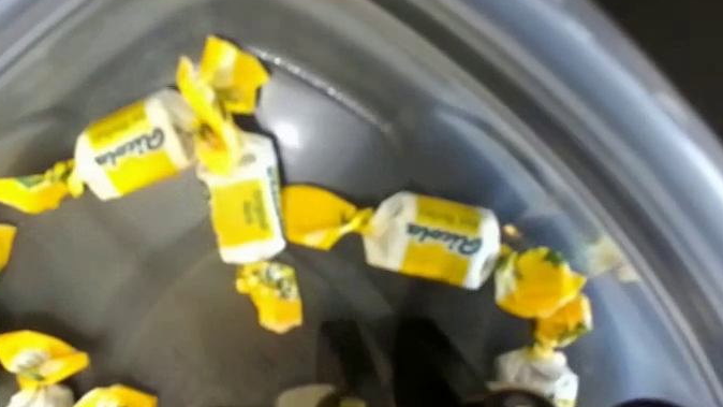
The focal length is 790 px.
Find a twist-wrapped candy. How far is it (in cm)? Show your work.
Position in the image: (431, 237)
Endpoints: (283, 205), (498, 253)
Apparent size = sqrt((498 - 283)^2 + (253 - 205)^2) = 220 px
True size: about 4.3 cm
Distance from the camera = focal length * true size / apparent size = 790 * 4.3 / 220 = 15.4 cm
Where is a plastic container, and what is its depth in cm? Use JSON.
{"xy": [460, 90], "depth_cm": 14.6}
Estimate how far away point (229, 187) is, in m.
0.151
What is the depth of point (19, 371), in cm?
17.1
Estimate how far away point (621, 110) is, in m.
0.134
